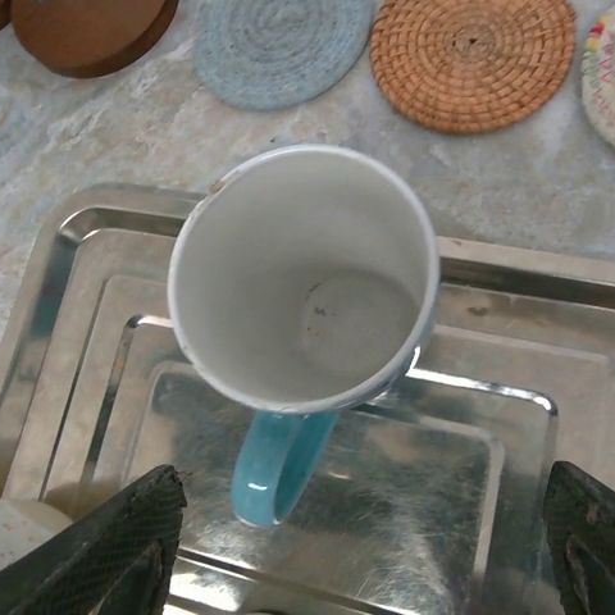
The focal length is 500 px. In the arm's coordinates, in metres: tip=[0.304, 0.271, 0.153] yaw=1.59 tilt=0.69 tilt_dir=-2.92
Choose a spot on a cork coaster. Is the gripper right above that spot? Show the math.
Cork coaster: pixel (458, 64)
Going straight down, the gripper lands at: (413, 450)
Offset right in the image ≈ 0.030 m
Offset up in the image ≈ 0.195 m
Image right, in the arm's axes = (cos(yaw), sin(yaw)) = (cos(1.59), sin(1.59)) = (-0.019, 1.000)
Image up, in the arm's axes = (-sin(yaw), cos(yaw)) = (-1.000, -0.019)
Move = offset right * image right + offset up * image up = 0.030 * (-0.019, 1.000) + 0.195 * (-1.000, -0.019) = (-0.196, 0.026) m
Target = tip + move = (0.304, 0.271) + (-0.196, 0.026) = (0.108, 0.297) m
Length of the move = sqrt((-0.196)^2 + 0.026^2) = 0.198 m
Lined up (within 0.02 m)? 0.198 >= 0.02, so no
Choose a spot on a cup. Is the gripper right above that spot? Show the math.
Cup: pixel (304, 265)
Going straight down, the gripper lands at: (413, 450)
Offset right in the image ≈ -0.043 m
Offset up in the image ≈ 0.080 m
Image right, in the arm's axes = (cos(yaw), sin(yaw)) = (cos(1.59), sin(1.59)) = (-0.019, 1.000)
Image up, in the arm's axes = (-sin(yaw), cos(yaw)) = (-1.000, -0.019)
Move = offset right * image right + offset up * image up = -0.043 * (-0.019, 1.000) + 0.080 * (-1.000, -0.019) = (-0.079, -0.045) m
Target = tip + move = (0.304, 0.271) + (-0.079, -0.045) = (0.225, 0.226) m
Length of the move = sqrt((-0.079)^2 + (-0.045)^2) = 0.091 m
Lined up (within 0.02 m)? 0.091 >= 0.02, so no
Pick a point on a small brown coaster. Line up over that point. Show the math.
Small brown coaster: pixel (76, 37)
Going straight down, the gripper lands at: (413, 450)
Offset right in the image ≈ -0.195 m
Offset up in the image ≈ 0.240 m
Image right, in the arm's axes = (cos(yaw), sin(yaw)) = (cos(1.59), sin(1.59)) = (-0.019, 1.000)
Image up, in the arm's axes = (-sin(yaw), cos(yaw)) = (-1.000, -0.019)
Move = offset right * image right + offset up * image up = -0.195 * (-0.019, 1.000) + 0.240 * (-1.000, -0.019) = (-0.236, -0.200) m
Target = tip + move = (0.304, 0.271) + (-0.236, -0.200) = (0.068, 0.071) m
Length of the move = sqrt((-0.236)^2 + (-0.200)^2) = 0.309 m
Lined up to begin with (within 0.02 m)? 0.309 >= 0.02, so no
